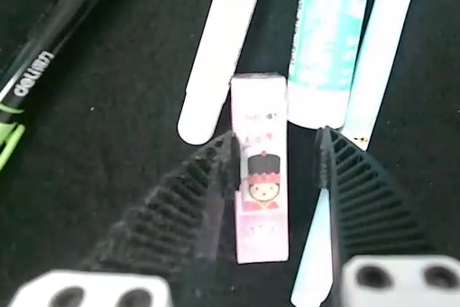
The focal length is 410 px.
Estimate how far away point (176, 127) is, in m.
0.13
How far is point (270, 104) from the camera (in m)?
0.13
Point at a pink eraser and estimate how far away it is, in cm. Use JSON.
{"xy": [259, 93], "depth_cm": 12.6}
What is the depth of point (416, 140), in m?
0.14
